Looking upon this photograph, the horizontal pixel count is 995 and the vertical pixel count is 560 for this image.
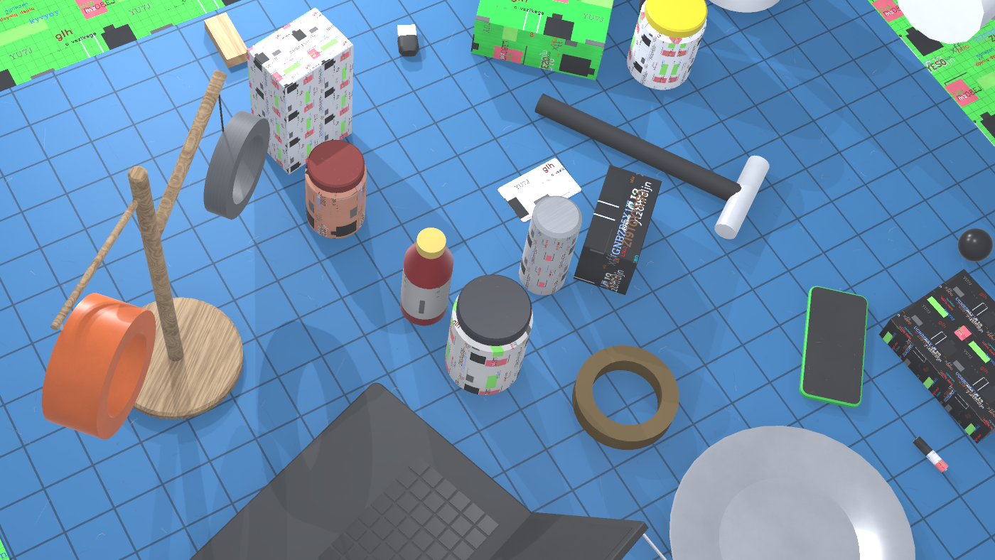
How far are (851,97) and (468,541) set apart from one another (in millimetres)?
768

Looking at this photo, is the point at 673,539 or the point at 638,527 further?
the point at 673,539

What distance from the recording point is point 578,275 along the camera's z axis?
162.7 centimetres

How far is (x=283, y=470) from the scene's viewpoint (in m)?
1.48

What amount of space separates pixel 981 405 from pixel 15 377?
103.5 centimetres

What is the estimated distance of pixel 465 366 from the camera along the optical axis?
150.4cm

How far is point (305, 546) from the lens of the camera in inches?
56.77

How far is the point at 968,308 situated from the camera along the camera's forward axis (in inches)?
63.95

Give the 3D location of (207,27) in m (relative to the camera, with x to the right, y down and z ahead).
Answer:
(-0.350, -0.305, 1.736)

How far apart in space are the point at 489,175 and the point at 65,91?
20.00 inches

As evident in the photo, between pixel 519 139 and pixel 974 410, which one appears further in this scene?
pixel 519 139

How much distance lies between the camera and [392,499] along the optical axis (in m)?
1.47

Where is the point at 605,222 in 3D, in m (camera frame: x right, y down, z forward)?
(0.120, -0.063, 1.590)

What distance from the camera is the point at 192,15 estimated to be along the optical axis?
2.66 m

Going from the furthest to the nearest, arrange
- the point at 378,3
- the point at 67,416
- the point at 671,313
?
the point at 378,3
the point at 671,313
the point at 67,416

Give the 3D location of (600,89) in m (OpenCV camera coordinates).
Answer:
(0.126, -0.235, 1.771)

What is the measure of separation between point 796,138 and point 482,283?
51.3cm

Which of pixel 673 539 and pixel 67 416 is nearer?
pixel 67 416

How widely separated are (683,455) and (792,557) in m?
0.15

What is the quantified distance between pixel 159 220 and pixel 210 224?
30.6cm

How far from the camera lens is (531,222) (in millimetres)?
1528

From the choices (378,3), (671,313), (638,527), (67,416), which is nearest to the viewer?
(67,416)

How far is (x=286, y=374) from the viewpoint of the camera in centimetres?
154.3
